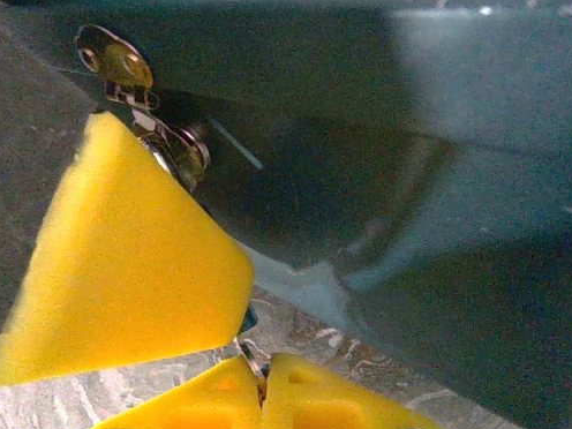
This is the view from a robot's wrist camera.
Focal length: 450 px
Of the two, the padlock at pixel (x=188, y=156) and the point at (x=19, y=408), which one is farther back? The point at (x=19, y=408).
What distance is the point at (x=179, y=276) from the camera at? Approximately 6.6cm.
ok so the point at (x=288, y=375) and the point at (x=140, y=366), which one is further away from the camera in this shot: The point at (x=140, y=366).
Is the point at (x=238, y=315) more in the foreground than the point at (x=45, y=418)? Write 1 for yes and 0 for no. 1
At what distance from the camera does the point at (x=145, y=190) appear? Approximately 5.9cm.
